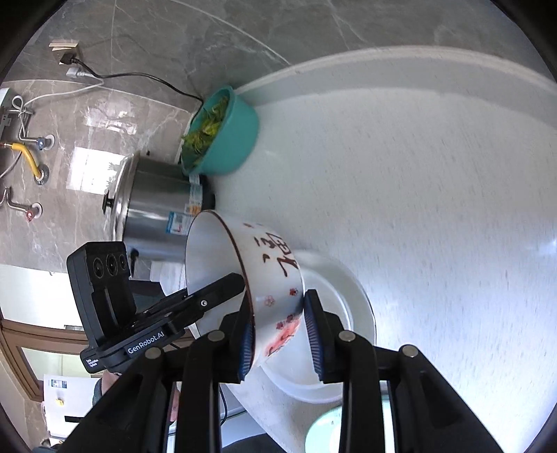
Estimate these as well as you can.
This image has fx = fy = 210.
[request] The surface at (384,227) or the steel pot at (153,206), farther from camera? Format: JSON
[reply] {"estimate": "steel pot at (153,206)"}
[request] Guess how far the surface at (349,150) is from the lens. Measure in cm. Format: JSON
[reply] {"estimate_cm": 23.6}
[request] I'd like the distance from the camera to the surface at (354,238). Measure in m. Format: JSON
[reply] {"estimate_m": 0.222}
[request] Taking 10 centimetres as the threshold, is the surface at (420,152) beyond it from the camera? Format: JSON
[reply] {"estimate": true}
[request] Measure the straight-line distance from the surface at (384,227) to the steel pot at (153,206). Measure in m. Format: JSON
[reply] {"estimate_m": 0.377}
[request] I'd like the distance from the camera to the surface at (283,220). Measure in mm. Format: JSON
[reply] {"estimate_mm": 302}
